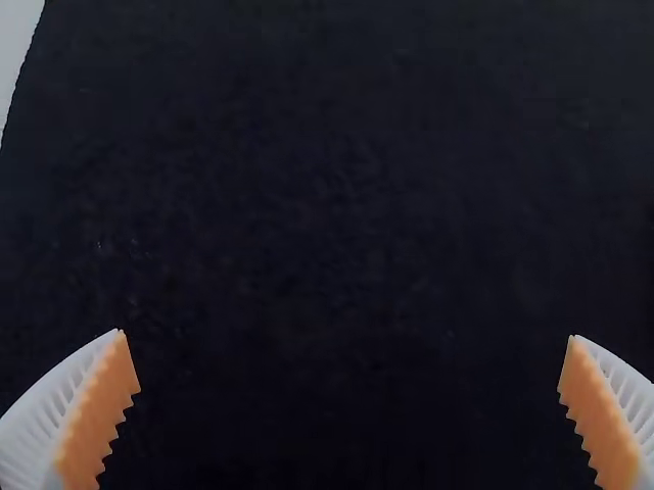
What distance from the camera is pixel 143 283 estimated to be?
6.61 inches

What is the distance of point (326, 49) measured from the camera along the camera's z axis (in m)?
0.229

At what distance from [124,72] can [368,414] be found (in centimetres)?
17.2

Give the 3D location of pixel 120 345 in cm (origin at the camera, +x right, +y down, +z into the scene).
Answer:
(-5.1, 2.0, 11.3)

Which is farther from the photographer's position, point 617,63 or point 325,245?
point 617,63

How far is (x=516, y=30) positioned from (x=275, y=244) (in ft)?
0.558

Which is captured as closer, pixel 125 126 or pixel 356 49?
pixel 125 126

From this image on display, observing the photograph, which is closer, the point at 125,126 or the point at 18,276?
the point at 18,276

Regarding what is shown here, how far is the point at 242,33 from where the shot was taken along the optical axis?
0.756 ft

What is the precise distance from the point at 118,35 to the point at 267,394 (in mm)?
183

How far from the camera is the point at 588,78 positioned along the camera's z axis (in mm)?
241

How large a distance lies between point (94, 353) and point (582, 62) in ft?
0.823

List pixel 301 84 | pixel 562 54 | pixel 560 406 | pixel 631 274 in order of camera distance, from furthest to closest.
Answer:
pixel 562 54
pixel 301 84
pixel 631 274
pixel 560 406

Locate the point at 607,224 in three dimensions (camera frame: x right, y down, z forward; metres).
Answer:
(0.098, -0.012, 0.198)

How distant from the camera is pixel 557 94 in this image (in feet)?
0.757

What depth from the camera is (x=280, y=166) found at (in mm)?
195

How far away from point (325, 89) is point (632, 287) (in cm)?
14.1

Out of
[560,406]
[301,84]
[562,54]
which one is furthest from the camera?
[562,54]

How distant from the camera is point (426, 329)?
0.170m

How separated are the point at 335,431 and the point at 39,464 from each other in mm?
92

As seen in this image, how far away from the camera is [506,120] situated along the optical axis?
21.8 cm

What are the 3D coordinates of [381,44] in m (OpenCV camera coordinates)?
(0.013, -0.093, 0.234)

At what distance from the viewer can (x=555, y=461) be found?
15.1 centimetres
